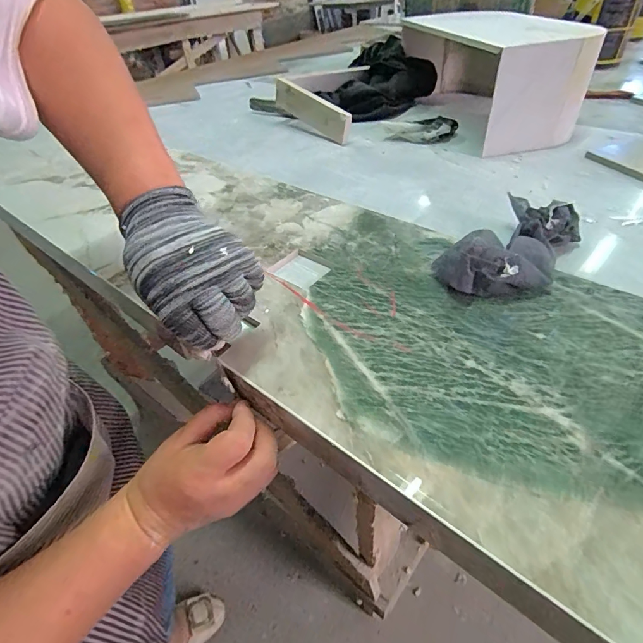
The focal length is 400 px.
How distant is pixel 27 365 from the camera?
320 millimetres

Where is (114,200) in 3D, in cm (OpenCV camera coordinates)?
(-17.4, -10.3, 33.5)

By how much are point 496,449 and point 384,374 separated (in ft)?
0.309

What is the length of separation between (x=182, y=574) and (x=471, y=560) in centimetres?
97.3

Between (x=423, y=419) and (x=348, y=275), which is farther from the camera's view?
(x=348, y=275)

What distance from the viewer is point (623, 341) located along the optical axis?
32.2 centimetres

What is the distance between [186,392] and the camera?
2.477 feet

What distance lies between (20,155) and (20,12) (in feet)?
1.914

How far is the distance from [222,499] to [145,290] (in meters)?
0.166

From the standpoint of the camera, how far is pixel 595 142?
0.639m

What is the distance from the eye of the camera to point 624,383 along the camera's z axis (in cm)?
29.5

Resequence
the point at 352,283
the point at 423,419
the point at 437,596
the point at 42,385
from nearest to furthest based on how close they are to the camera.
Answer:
the point at 423,419 < the point at 42,385 < the point at 352,283 < the point at 437,596

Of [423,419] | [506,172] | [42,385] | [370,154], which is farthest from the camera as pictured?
[370,154]

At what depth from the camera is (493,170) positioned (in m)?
0.595

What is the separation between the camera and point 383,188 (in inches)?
22.20

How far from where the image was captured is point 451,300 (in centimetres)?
37.3

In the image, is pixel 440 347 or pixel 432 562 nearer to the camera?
pixel 440 347

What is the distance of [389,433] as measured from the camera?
0.278 metres

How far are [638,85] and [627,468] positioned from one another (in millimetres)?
1024

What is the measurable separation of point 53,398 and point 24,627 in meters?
0.157

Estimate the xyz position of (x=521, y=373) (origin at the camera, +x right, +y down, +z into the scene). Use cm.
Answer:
(15.5, 4.0, 30.8)

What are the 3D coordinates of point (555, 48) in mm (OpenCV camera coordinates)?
(335, -391, 552)
